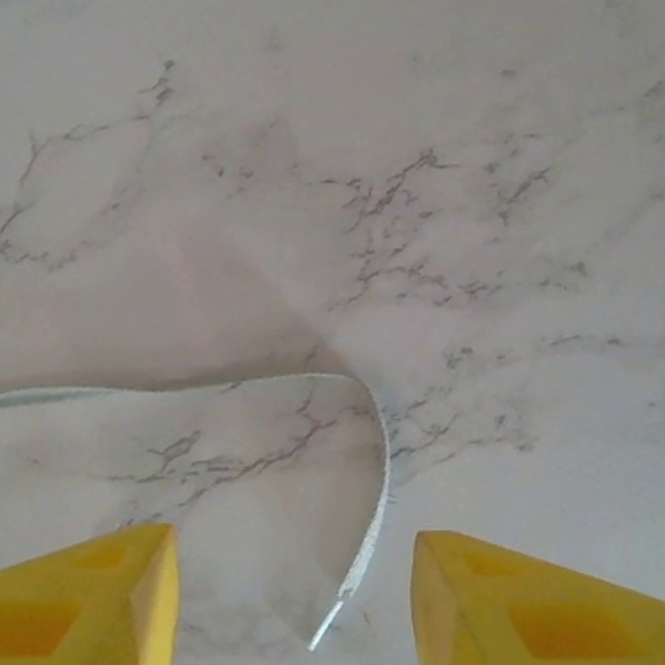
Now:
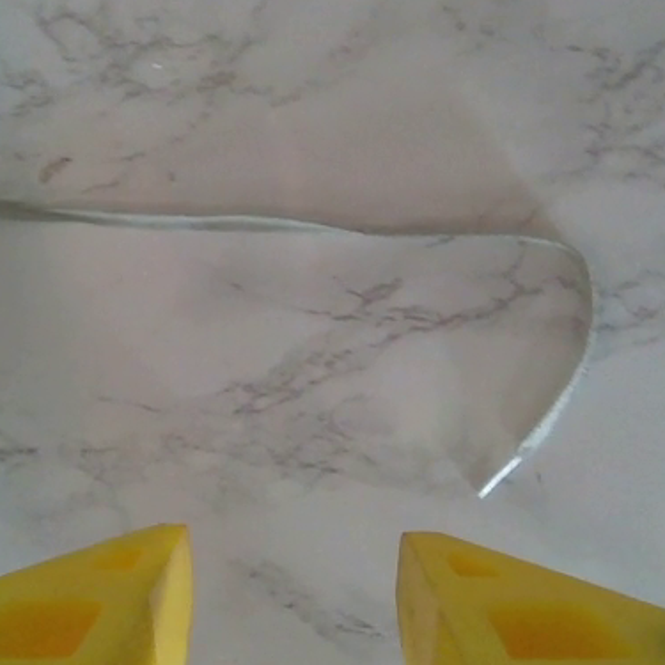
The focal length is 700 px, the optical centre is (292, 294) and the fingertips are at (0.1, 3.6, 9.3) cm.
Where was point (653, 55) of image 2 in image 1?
[401, 180]
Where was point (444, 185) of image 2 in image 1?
[227, 329]
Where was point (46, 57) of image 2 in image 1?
out of view
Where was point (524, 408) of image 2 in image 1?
[339, 547]
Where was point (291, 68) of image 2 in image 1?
[64, 230]
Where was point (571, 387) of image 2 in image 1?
[378, 519]
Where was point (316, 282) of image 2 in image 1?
[115, 446]
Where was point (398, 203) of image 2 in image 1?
[185, 353]
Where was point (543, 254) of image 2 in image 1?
[331, 386]
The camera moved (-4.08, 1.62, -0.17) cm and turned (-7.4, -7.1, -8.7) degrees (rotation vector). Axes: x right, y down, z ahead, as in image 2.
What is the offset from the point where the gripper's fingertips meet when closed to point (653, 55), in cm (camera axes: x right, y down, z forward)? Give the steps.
In image 1: (401, 180)
Lens distortion: small
Without the rotation = (401, 180) rotated by (7.4, 7.1, 8.7) degrees = (521, 106)
Disparity in x = 521 − 653 = -132 px
Pixels from centre = 521 − 292 = 229 px
Depth = (focal length × move right − pixels from centre × move ahead) ÷ disparity = (700 × (-4.08) − 229 × (-0.17)) ÷ (-132) = (-2856 − (-38.93)) ÷ (-132) = -2817.07 ÷ (-132) = 21.3 cm
Right of the camera ≈ 11.1 cm
Down from the camera ≈ -7.4 cm
Offset = (right, down, depth) − fingertips = (11.1, -7.4, 21.3) − (0.1, 3.6, 9.3) = (11.0, -11.0, 12.0) cm
Is that point where the fingertips would close? no
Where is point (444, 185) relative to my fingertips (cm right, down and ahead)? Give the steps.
In image 1: (227, 329)
Lens distortion: small
Without the rotation = (227, 329) rotated by (7.4, 7.1, 8.7) degrees = (316, 235)
Disparity in x = 316 − 444 = -128 px
Pixels from centre = 316 − 292 = 24 px
Depth = (focal length × move right − pixels from centre × move ahead) ÷ disparity = (700 × (-4.08) − 24 × (-0.17)) ÷ (-128) = (-2856 − (-4.08)) ÷ (-128) = -2851.92 ÷ (-128) = 22.3 cm
Right of the camera = (x − centre x) × depth ÷ focal length = (444 − 292) × 22.3 ÷ 700 = 4.8 cm
Down from the camera = (y − centre y) × depth ÷ focal length = (185 − 294) × 22.3 ÷ 700 = -3.5 cm
Offset = (right, down, depth) − fingertips = (4.8, -3.5, 22.3) − (0.1, 3.6, 9.3) = (4.7, -7.1, 13.0) cm
Is that point where the fingertips would close? no
